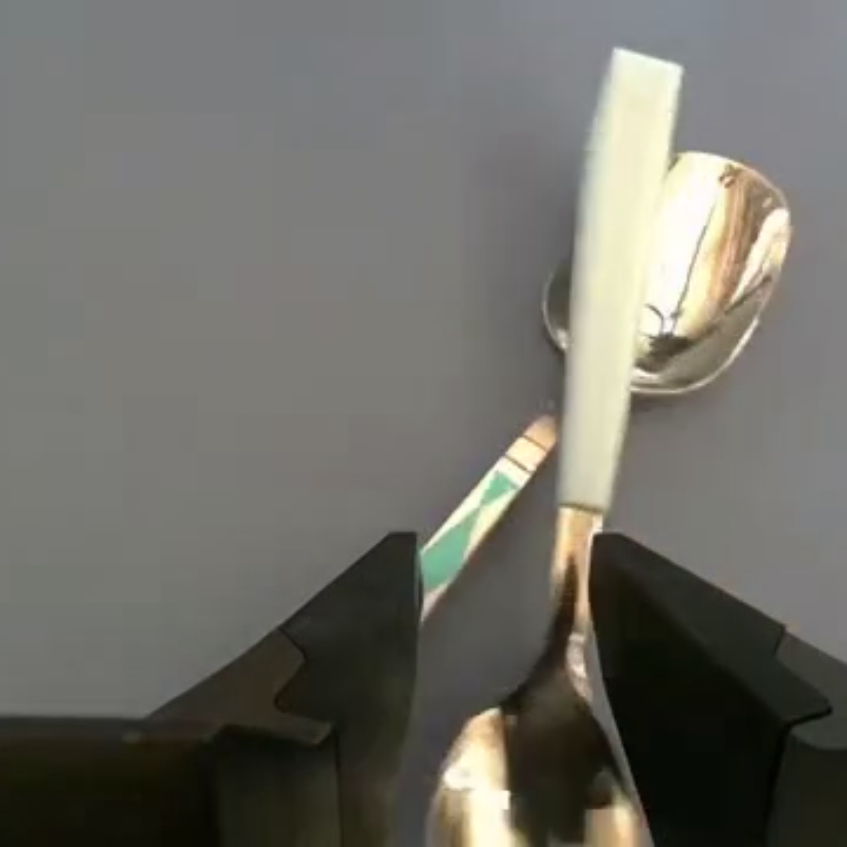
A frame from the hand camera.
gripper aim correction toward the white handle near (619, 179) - 2 cm right / 5 cm up
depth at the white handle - 12 cm
